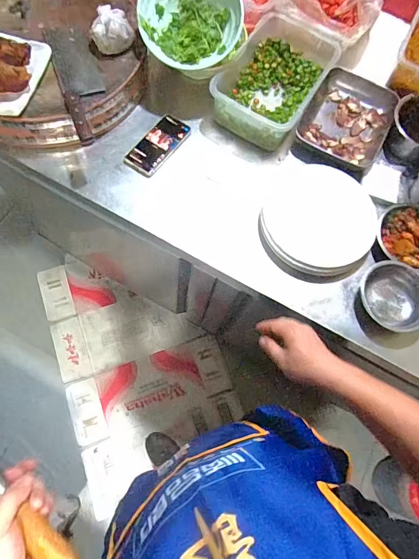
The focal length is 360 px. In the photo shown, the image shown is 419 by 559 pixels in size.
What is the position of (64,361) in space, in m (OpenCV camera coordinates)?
(-0.551, 0.311, 1.384)

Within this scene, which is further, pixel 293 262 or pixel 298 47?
pixel 298 47

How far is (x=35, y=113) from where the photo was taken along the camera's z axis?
0.739 meters

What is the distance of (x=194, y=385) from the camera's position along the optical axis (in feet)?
4.526

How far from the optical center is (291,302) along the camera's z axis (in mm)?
766

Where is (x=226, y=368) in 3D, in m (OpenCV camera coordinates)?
(0.066, 0.347, 1.431)

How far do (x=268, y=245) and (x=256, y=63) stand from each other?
1.558ft

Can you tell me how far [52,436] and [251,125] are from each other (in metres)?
1.212

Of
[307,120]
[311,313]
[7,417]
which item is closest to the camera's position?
[311,313]

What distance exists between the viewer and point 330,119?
89.5 cm

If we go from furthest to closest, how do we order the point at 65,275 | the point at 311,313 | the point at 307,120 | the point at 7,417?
the point at 65,275, the point at 7,417, the point at 307,120, the point at 311,313

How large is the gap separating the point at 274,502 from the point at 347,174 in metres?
0.691

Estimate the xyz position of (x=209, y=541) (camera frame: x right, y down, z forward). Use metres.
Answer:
(0.000, 0.221, 0.308)

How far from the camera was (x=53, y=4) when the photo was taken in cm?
83.6

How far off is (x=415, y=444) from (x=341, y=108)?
2.564 feet

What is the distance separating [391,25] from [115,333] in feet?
4.318

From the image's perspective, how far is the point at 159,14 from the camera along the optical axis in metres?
0.804

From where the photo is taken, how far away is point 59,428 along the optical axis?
1311 millimetres

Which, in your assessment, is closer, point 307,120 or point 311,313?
point 311,313

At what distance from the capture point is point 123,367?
139.5 centimetres

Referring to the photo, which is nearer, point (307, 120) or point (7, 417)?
point (307, 120)

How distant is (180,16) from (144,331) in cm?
103.5

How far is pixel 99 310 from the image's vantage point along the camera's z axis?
4.816ft
